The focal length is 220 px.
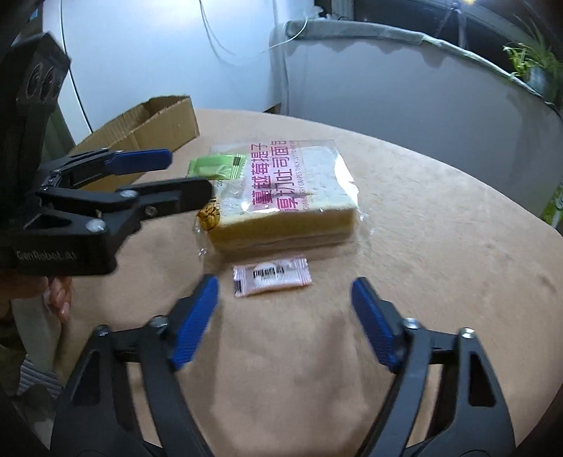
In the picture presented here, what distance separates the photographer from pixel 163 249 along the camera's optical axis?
0.516 ft

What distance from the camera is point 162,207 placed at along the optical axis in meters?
0.090

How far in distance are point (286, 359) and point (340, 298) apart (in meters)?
0.050

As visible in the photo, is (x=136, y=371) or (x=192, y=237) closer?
(x=136, y=371)

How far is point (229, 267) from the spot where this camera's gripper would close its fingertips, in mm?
41

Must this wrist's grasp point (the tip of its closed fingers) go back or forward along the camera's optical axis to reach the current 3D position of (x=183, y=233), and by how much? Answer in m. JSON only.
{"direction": "forward", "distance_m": 0.038}

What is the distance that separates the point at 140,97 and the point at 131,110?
42 millimetres

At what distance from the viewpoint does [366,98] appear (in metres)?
0.548

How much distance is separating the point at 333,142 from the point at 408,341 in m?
0.161

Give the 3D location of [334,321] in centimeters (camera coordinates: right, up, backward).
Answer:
(3.1, -5.8, -11.6)

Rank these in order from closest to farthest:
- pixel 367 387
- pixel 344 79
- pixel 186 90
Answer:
pixel 367 387
pixel 186 90
pixel 344 79

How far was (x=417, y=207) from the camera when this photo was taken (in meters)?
0.171

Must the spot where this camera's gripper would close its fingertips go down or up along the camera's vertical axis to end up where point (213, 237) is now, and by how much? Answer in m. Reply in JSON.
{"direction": "up", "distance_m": 0.027}

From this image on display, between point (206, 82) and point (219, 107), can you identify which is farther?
point (219, 107)

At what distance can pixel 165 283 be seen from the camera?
136 mm

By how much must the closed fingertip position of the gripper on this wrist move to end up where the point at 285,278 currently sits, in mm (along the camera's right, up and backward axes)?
(1, 0, -7)

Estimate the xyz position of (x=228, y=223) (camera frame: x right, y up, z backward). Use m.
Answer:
(-0.033, -0.001, -0.133)

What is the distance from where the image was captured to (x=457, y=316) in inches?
4.05

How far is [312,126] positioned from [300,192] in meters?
0.176

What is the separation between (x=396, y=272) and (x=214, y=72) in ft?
1.881

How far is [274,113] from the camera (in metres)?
0.741

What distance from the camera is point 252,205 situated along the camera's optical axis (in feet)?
0.454

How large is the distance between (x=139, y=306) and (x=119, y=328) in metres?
0.026

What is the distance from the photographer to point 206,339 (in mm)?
111

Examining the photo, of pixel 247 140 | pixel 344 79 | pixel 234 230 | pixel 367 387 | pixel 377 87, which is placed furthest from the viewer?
pixel 344 79

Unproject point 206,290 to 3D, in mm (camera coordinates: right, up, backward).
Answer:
(-36, -32, -94)

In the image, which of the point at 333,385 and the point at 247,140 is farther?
the point at 247,140
